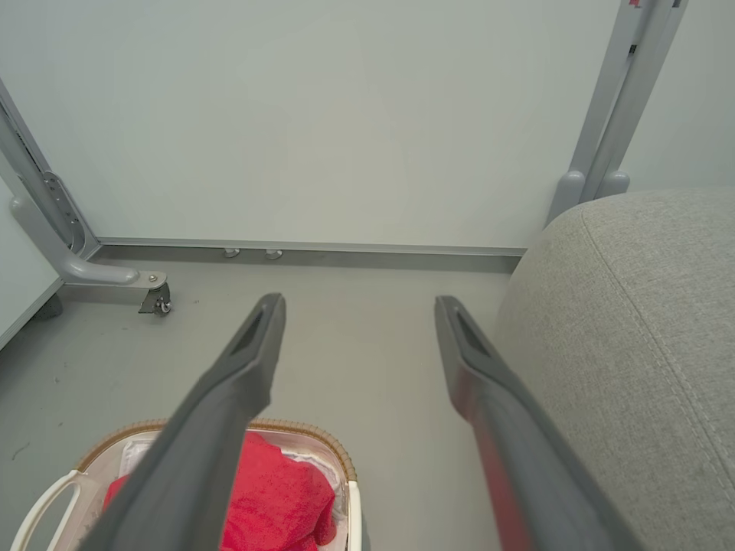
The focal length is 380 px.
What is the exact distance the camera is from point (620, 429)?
0.238 metres

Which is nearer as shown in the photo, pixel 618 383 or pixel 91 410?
pixel 618 383

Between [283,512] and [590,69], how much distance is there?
0.631 metres

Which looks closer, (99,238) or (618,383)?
(618,383)

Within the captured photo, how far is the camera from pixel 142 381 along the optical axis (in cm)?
58.2

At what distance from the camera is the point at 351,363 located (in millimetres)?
603

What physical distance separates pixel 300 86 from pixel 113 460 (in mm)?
523

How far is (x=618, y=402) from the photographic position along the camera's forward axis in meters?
0.245

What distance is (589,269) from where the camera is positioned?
31.5 centimetres

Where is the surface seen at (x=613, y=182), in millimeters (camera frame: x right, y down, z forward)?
(379, -144, 596)

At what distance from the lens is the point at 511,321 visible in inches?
16.13

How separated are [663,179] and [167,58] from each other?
76.9cm

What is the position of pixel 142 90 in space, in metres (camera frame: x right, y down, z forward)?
(-0.345, -0.285, 0.552)

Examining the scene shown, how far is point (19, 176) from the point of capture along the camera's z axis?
2.035 ft

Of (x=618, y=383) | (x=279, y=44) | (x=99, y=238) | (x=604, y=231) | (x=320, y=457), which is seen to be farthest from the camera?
(x=99, y=238)

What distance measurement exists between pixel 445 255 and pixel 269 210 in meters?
0.369

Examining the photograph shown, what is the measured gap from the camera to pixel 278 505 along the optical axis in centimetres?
31.0

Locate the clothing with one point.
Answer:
(277, 497)
